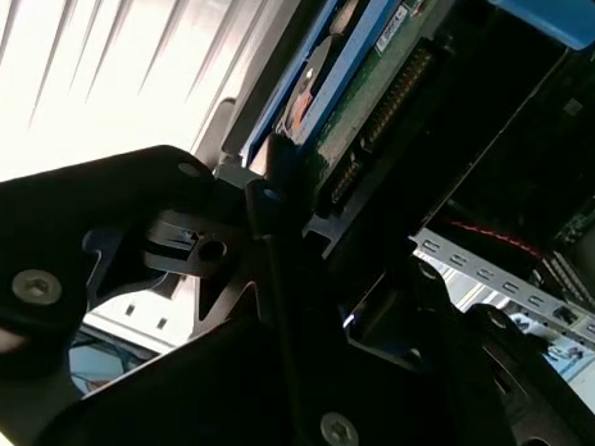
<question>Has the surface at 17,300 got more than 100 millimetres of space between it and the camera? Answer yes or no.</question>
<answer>no</answer>
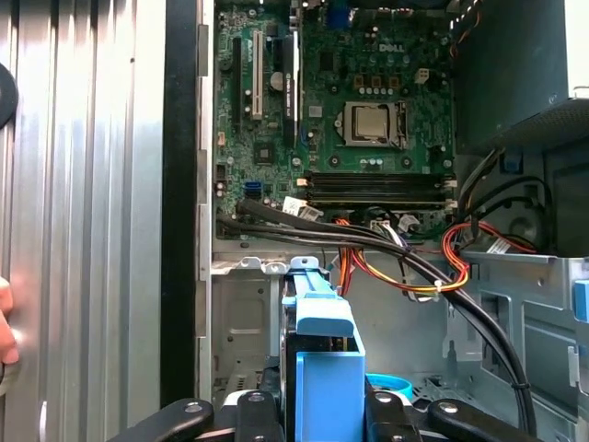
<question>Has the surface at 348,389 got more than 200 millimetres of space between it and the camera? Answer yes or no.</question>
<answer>no</answer>
